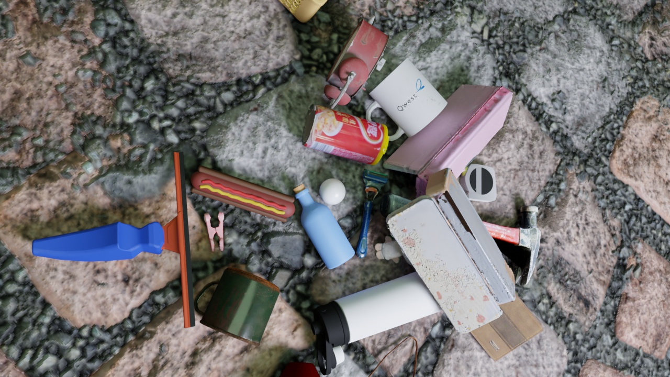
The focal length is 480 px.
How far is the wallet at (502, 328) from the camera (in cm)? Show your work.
Edges: (483, 349), (530, 310)
True size ≈ 9.9 cm
Size in the image = √((530 - 483)² + (349 - 310)²) = 61 px
Depth = focal length · true size / size in the image = 480 · 9.9 / 61 = 77.9 cm
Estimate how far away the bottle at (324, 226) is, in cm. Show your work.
Edges: (297, 186), (343, 263)
True size ≈ 13.5 cm
Size in the image = √((343 - 297)² + (263 - 186)²) = 90 px
Depth = focal length · true size / size in the image = 480 · 13.5 / 90 = 72.0 cm
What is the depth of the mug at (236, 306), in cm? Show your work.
Edges: (201, 289), (270, 317)
True size ≈ 10.0 cm
Size in the image = √((270 - 201)² + (317 - 289)²) = 74 px
Depth = focal length · true size / size in the image = 480 · 10.0 / 74 = 64.9 cm
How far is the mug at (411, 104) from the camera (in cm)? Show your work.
Edges: (367, 120), (420, 71)
True size ≈ 11.7 cm
Size in the image = √((420 - 367)² + (120 - 71)²) = 72 px
Depth = focal length · true size / size in the image = 480 · 11.7 / 72 = 78.0 cm
